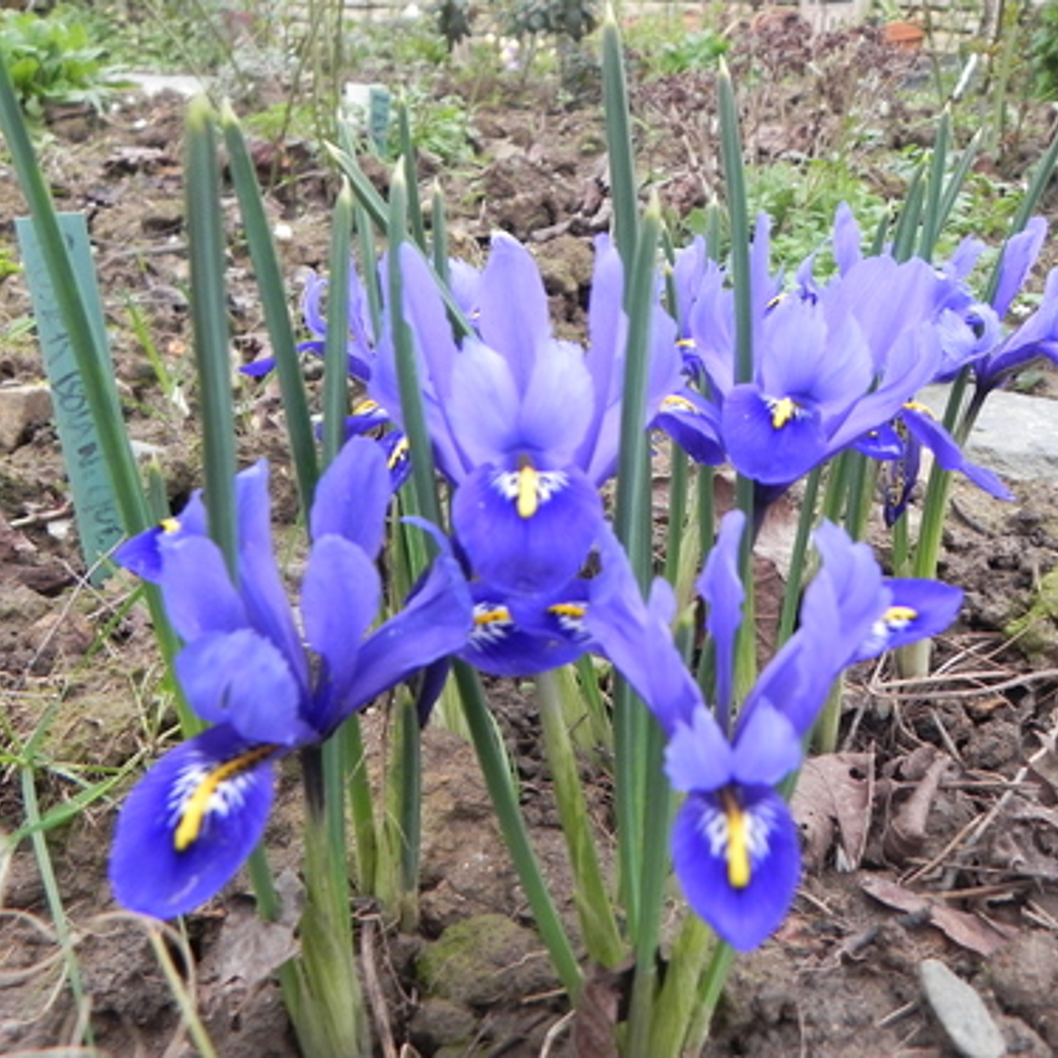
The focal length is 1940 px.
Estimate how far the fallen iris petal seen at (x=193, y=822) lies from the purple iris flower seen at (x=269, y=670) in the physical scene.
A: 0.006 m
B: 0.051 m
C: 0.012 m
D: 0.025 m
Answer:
D
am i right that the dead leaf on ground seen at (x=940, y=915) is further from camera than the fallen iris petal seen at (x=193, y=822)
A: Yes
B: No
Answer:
A
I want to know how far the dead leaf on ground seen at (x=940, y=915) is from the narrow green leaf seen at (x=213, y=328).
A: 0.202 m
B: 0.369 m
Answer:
A
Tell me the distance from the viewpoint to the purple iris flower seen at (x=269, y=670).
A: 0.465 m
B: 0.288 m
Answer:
B
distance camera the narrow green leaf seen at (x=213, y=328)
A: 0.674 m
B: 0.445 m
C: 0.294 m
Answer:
C
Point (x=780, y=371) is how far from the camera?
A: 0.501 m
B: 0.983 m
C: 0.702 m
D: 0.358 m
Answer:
D
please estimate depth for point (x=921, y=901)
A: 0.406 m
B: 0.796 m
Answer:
A
